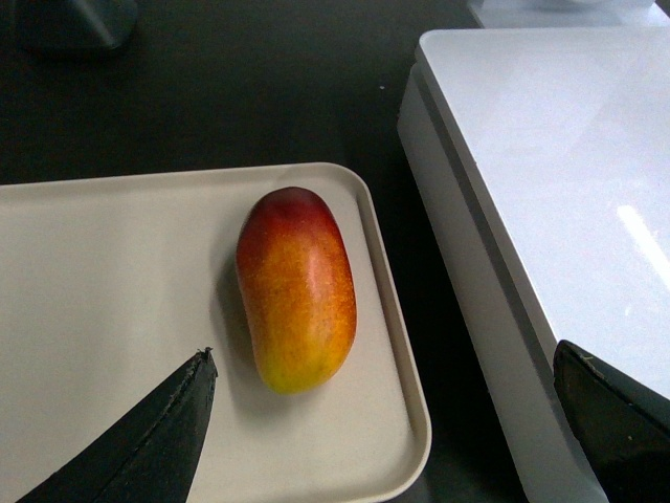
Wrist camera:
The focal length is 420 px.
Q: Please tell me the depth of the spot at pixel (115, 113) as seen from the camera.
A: 343 mm
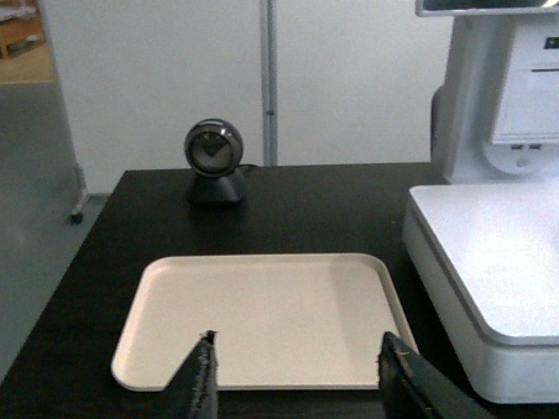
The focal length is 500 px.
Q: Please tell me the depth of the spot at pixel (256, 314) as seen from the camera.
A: 561 mm
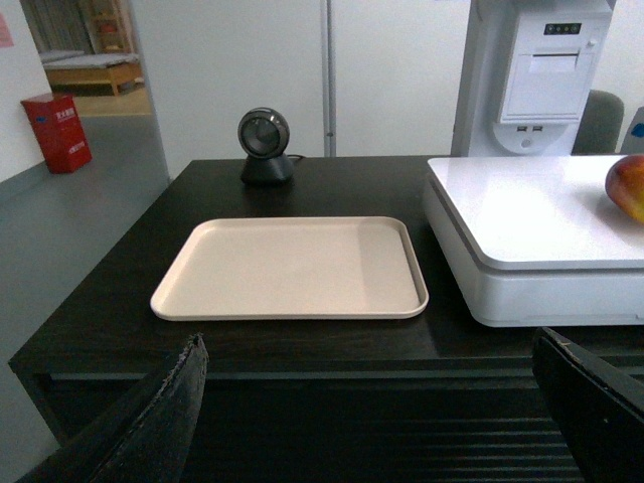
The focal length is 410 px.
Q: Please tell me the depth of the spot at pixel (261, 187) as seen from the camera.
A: 741 mm
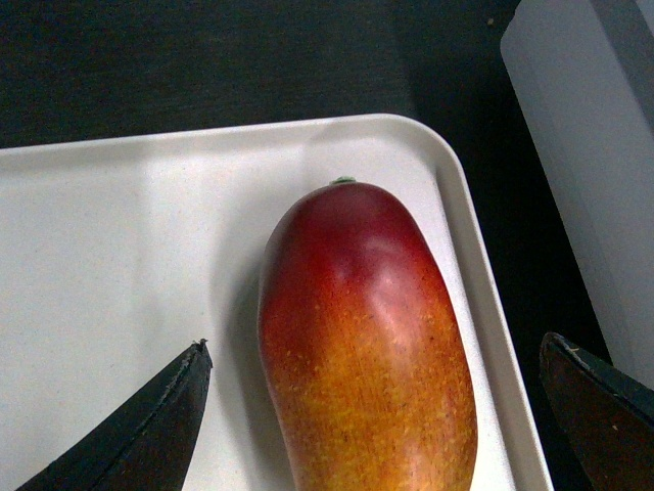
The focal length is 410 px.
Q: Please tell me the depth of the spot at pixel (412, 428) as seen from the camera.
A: 102 mm
